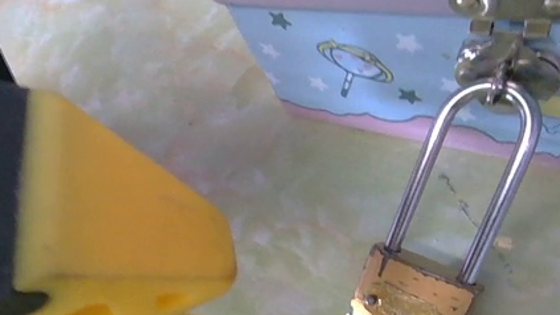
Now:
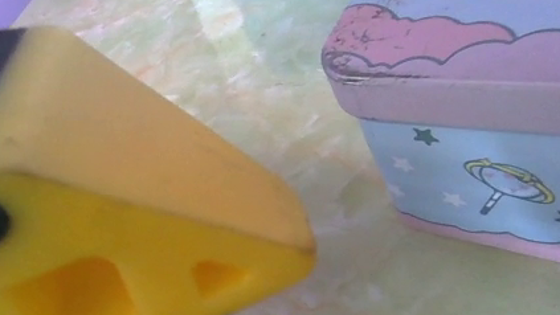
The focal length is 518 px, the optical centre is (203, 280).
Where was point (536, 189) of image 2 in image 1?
[377, 69]
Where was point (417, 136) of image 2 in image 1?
[274, 21]
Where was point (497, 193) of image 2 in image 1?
[349, 75]
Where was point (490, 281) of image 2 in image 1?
[355, 160]
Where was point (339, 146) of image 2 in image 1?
[234, 38]
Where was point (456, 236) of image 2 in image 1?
[330, 120]
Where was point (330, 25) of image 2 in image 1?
out of view
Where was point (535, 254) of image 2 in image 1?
[393, 134]
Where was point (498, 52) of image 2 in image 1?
out of view
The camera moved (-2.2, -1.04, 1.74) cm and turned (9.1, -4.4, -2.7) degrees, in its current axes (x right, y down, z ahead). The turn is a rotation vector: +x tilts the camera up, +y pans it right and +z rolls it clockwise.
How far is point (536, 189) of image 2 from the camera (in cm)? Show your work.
Match in image 1: (377, 69)
Lens distortion: small
With the camera's turn undone = (377, 69) rotated by (-9.1, 4.4, 2.7) degrees = (420, 164)
Shift in x = 420 - 536 = -116 px
Pixels from centre = 420 - 203 = 217 px
Depth = (focal length × move right - pixels from centre × move ahead) / shift = (518 × (-2.2) - 217 × 1.74) / (-116) = (-1139.6 - 377.58) / (-116) = -1517.18 / (-116) = 13.1 cm
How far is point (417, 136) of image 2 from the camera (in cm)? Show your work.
Match in image 1: (274, 21)
Lens distortion: small
With the camera's turn undone = (274, 21) rotated by (-9.1, 4.4, 2.7) degrees = (319, 119)
Shift in x = 319 - 417 = -98 px
Pixels from centre = 319 - 203 = 116 px
Depth = (focal length × move right - pixels from centre × move ahead) / shift = (518 × (-2.2) - 116 × 1.74) / (-98) = (-1139.6 - 201.84) / (-98) = -1341.44 / (-98) = 13.7 cm
